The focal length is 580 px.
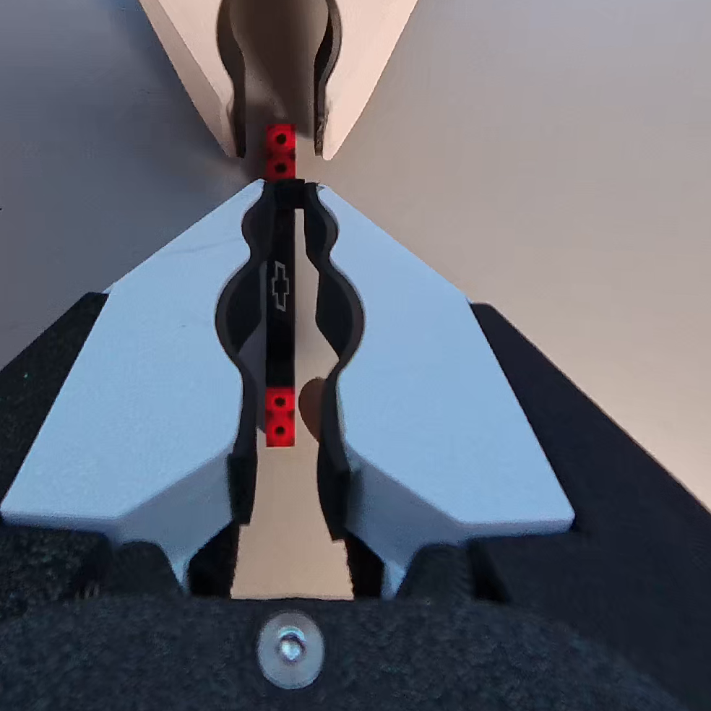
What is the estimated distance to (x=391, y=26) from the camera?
11.8 cm

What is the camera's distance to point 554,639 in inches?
2.30

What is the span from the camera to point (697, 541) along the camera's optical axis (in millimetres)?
71

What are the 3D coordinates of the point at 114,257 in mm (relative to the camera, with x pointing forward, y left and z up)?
(158, 70, 29)

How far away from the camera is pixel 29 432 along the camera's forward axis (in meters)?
0.072

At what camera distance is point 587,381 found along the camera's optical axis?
7.18 inches

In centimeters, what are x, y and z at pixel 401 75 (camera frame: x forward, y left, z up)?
(15.8, -1.3, 8.2)

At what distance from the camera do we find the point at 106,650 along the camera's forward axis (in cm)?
5.3

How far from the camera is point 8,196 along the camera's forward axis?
0.494ft

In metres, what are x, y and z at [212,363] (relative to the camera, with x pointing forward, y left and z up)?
(0.083, 0.021, 0.000)

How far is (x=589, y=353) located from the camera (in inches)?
7.12

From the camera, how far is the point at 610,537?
70 millimetres
